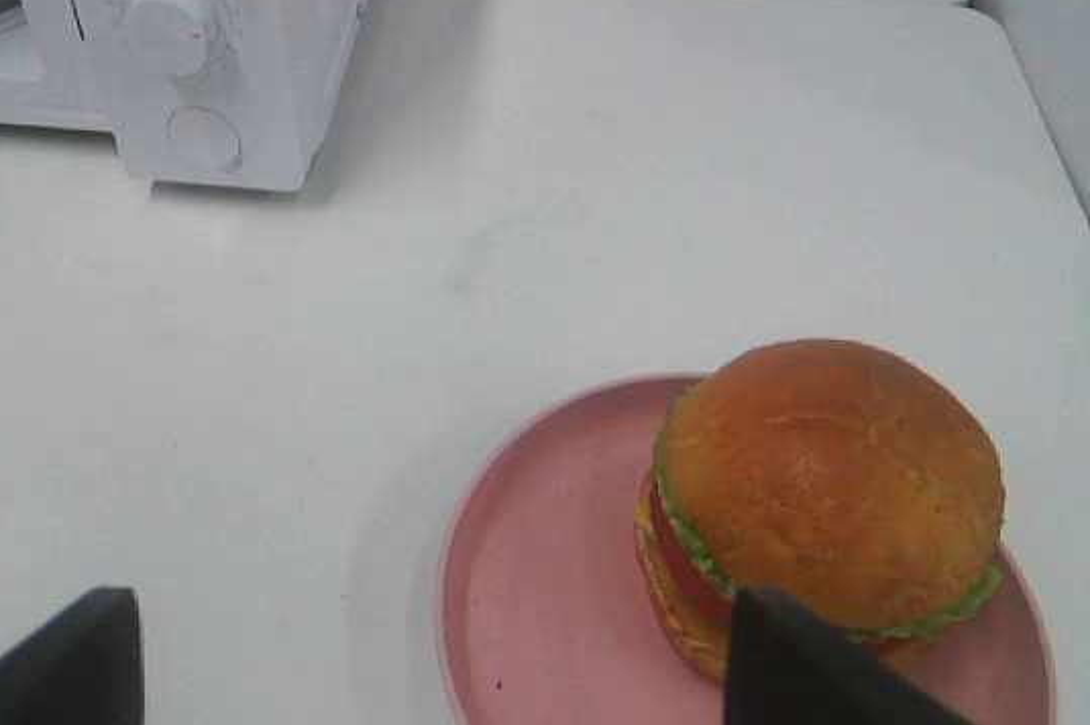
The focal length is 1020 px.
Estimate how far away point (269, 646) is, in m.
0.38
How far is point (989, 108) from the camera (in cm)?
59.1
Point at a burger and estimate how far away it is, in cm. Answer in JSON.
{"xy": [824, 504], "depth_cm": 28.5}
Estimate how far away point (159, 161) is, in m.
0.52
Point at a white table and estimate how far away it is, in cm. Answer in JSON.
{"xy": [400, 310], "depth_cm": 48.9}
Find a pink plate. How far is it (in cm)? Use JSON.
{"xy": [561, 679], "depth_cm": 36.7}
